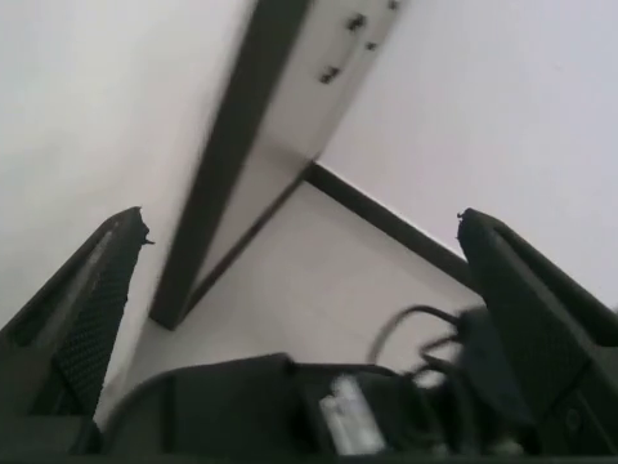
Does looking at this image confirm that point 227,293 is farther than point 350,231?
No

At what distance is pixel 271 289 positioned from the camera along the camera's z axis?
40.13 inches

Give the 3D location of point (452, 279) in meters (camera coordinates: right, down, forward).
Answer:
(0.474, 0.159, 1.450)

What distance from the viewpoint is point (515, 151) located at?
1149mm

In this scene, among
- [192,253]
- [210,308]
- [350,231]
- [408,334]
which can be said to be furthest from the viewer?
[350,231]

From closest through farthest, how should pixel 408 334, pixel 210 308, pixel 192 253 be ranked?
1. pixel 192 253
2. pixel 210 308
3. pixel 408 334

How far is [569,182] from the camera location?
3.789ft

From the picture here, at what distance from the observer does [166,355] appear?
0.788m

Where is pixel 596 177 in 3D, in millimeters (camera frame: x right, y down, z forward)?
(726, -139, 1129)

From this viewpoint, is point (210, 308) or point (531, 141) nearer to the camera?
point (210, 308)

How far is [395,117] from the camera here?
118.3 centimetres

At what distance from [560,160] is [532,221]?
18.7cm

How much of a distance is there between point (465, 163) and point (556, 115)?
233 mm

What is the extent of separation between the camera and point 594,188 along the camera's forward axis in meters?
1.146

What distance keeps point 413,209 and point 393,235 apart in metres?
0.116

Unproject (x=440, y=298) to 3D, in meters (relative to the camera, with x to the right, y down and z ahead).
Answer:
(0.403, 0.207, 1.341)

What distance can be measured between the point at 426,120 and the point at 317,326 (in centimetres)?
62.4

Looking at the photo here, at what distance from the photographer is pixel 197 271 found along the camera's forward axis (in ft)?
2.363

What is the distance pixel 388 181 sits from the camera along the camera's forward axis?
1.292 m

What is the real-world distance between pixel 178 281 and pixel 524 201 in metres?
0.970

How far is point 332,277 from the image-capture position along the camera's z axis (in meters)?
1.158

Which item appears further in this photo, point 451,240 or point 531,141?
point 451,240

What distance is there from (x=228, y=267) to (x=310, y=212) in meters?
0.382
